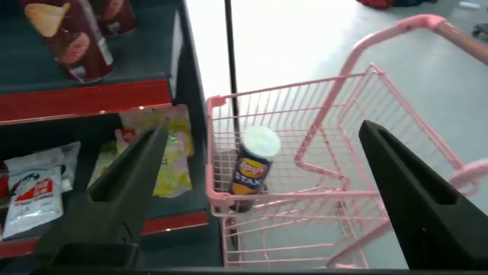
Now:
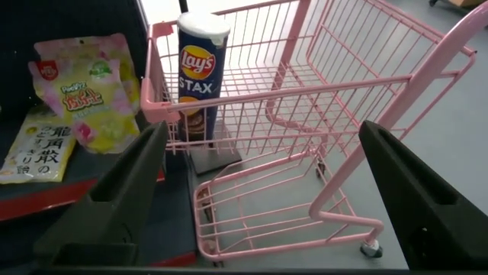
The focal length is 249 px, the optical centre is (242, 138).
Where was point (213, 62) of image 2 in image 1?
[265, 169]
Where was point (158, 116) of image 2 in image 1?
[219, 202]
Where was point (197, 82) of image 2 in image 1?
[249, 178]
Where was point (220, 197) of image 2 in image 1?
[247, 227]
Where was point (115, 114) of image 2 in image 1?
[174, 172]
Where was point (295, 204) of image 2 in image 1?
[314, 241]
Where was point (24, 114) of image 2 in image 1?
[98, 152]
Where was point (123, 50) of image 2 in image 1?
[184, 116]
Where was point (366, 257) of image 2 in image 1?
out of view
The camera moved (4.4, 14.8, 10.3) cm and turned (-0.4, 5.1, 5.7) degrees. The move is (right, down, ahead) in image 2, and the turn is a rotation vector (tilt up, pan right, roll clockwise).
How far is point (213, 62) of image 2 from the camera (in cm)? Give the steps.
In image 1: (265, 169)
Lens distortion: small
Without the rotation = (265, 169) rotated by (0.4, -5.1, -5.7) degrees = (246, 166)
Parallax in y = 166 - 62 = 104 px
Pixels from centre = 166 - 138 = 28 px
Depth = (focal length × move down - pixels from centre × move ahead) / parallax = (249 × 14.8 - 28 × 10.3) / 104 = (3685.2 - 288.4) / 104 = 3396.8 / 104 = 32.7 cm
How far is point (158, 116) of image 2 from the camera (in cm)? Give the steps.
In image 1: (219, 202)
Lens distortion: small
Without the rotation = (219, 202) rotated by (0.4, -5.1, -5.7) degrees = (203, 204)
Parallax in y = 204 - 116 = 88 px
Pixels from centre = 204 - 138 = 66 px
Depth = (focal length × move down - pixels from centre × move ahead) / parallax = (249 × 14.8 - 66 × 10.3) / 88 = (3685.2 - 679.8) / 88 = 3005.4 / 88 = 34.2 cm
